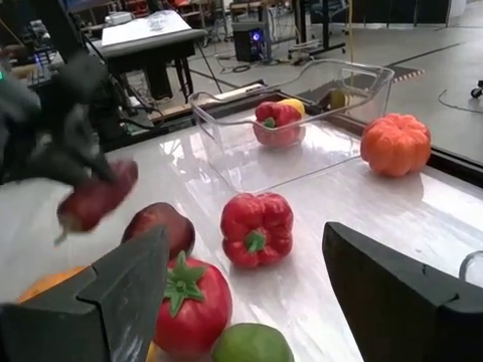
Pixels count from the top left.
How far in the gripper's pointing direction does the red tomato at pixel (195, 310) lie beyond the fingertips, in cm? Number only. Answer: 8.5
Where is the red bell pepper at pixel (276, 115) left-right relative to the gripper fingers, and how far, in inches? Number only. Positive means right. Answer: 3.4
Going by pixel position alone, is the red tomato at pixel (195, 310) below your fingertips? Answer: yes
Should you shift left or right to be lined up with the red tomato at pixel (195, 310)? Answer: left
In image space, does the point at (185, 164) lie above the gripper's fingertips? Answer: yes
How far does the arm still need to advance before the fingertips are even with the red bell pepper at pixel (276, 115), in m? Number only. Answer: 0.439
